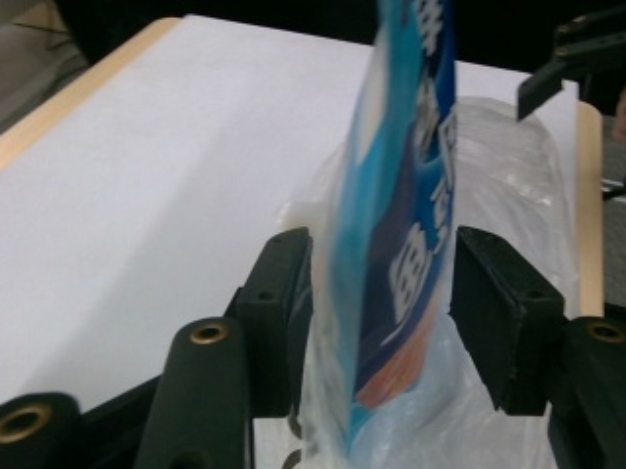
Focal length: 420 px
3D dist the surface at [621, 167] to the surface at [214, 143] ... 136.8 cm.
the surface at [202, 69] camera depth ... 49.8 cm.
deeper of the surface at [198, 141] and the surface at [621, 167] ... The surface at [621, 167].
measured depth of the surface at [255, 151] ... 41.1 cm.
